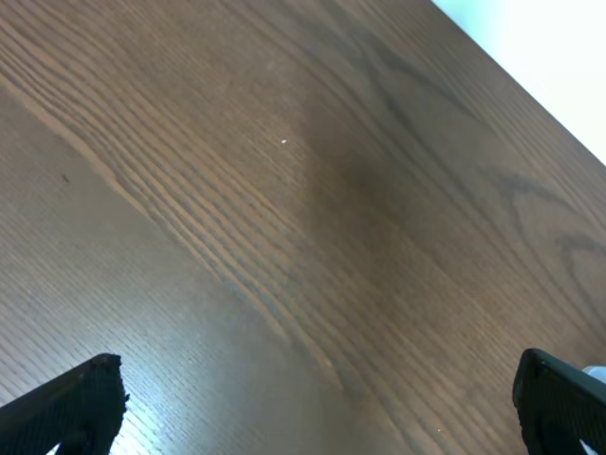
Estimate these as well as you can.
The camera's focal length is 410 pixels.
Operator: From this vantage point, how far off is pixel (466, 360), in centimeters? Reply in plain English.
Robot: Seen from the camera, pixel (466, 360) lies at a depth of 37.1 centimeters.
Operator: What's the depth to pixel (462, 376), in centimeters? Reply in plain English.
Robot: Relative to the camera, pixel (462, 376) sits at a depth of 36.8 centimeters.
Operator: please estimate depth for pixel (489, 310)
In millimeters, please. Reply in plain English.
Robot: The estimated depth of pixel (489, 310) from the camera is 381 millimeters.
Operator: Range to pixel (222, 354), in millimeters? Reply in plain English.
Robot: Seen from the camera, pixel (222, 354) lies at a depth of 339 millimeters.
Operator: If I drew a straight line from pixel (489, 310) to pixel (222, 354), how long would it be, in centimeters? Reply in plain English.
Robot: The real-world distance between pixel (489, 310) and pixel (222, 354) is approximately 24.7 centimeters.
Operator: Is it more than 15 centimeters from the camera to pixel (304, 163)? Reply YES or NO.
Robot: YES
